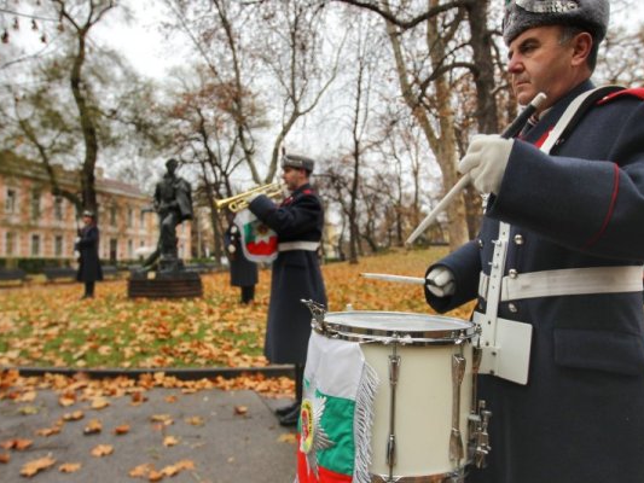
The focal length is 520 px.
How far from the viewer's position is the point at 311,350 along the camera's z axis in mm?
1739

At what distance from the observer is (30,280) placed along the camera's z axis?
2460 centimetres

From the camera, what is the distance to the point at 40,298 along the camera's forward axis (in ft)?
44.6

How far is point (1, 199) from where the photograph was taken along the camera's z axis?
160ft

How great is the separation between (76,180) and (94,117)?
5.68 meters

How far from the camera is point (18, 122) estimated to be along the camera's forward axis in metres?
25.5

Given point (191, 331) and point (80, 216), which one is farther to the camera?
point (80, 216)

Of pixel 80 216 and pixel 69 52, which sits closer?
pixel 69 52

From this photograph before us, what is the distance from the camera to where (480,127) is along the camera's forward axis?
990 cm

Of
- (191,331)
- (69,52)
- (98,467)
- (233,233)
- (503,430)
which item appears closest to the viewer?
(503,430)

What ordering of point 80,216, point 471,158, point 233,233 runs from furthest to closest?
point 80,216 → point 233,233 → point 471,158

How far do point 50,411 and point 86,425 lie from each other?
0.62m

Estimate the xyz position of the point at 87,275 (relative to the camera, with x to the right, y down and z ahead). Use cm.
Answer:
(-578, 85, 1282)

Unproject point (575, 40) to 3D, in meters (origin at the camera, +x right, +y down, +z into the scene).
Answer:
(0.77, -0.61, 1.57)

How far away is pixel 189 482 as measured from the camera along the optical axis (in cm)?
359

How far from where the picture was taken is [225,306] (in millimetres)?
10616

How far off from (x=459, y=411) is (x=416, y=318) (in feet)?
1.48

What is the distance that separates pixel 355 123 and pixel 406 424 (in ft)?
80.2

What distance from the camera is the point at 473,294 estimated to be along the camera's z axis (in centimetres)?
203

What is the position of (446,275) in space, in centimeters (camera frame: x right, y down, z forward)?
(47, 13, 196)

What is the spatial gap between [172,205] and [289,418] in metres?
9.64

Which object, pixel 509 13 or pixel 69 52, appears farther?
pixel 69 52

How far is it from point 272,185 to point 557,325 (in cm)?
392
